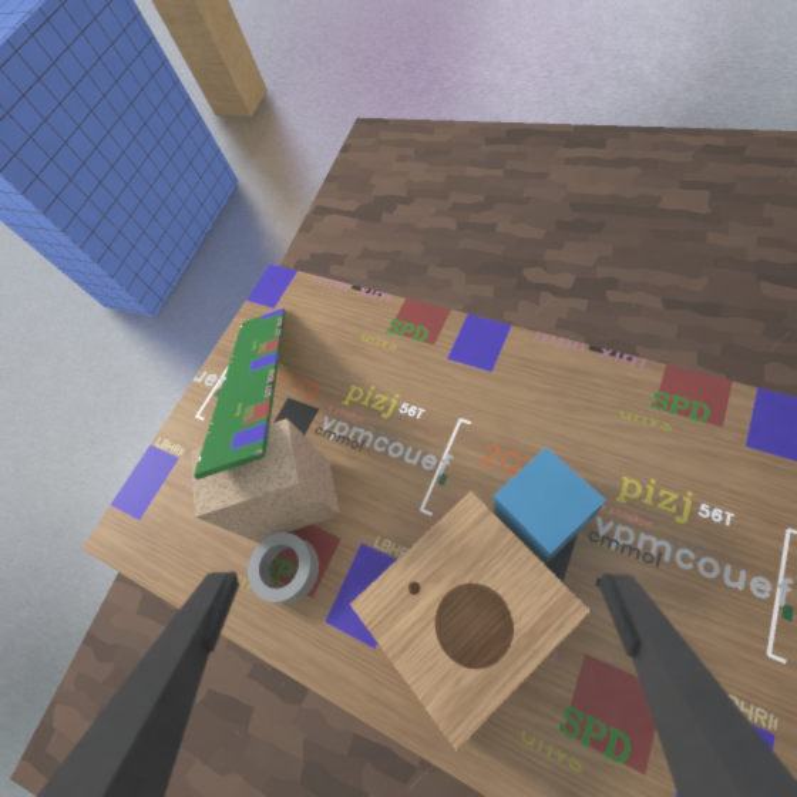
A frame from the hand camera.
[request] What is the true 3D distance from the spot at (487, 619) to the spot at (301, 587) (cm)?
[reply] 13.5
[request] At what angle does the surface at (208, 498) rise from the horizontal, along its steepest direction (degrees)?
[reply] 0
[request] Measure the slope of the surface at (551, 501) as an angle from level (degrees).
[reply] 0
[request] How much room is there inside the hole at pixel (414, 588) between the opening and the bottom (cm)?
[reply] 0.9
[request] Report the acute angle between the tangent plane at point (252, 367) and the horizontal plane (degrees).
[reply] 27
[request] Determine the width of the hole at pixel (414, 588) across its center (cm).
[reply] 0.8
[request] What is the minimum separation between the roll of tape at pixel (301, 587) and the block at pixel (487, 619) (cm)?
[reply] 4.4
